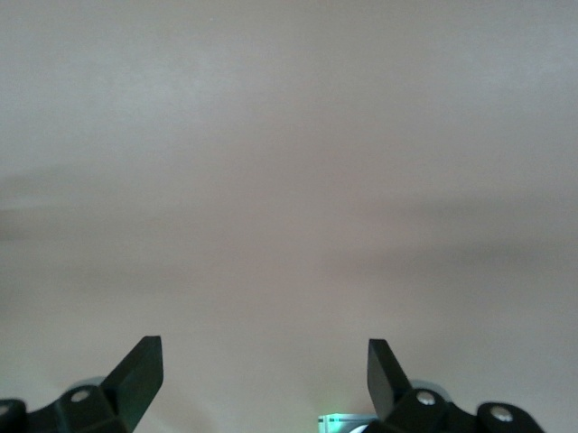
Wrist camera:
**Question:** Distance to the spot at pixel (505, 295) exceeds distance to the spot at pixel (427, 38) by how much? Answer in a sentence.
**Answer:** Subtracting the depth of the spot at pixel (427, 38) from that of the spot at pixel (505, 295) gives 86 mm.

**Question:** Distance to the spot at pixel (15, 345) exceeds distance to the spot at pixel (4, 149) by how much? Answer in a sentence.
**Answer:** Subtracting the depth of the spot at pixel (4, 149) from that of the spot at pixel (15, 345) gives 92 mm.

**Question:** So how far away from us is the spot at pixel (158, 107) in this picture? Answer in a sentence.
**Answer:** Looking through the camera, the spot at pixel (158, 107) is about 520 mm away.

**Question:** Tell me how far into the scene the spot at pixel (478, 148) sits, measured from the camera. Answer in a sentence.
**Answer:** Along the camera's viewing axis, the spot at pixel (478, 148) is 507 mm out.

**Question:** From the camera, how far is the spot at pixel (459, 41)? Answer in a sentence.
**Answer:** In camera coordinates, the spot at pixel (459, 41) has a depth of 472 mm.

**Question:** Estimate, in the real 3D scene, the distance from the spot at pixel (478, 148) to the spot at pixel (459, 41). Answer in a sentence.
**Answer:** The vector from the spot at pixel (478, 148) to the spot at pixel (459, 41) has a length of 151 mm.

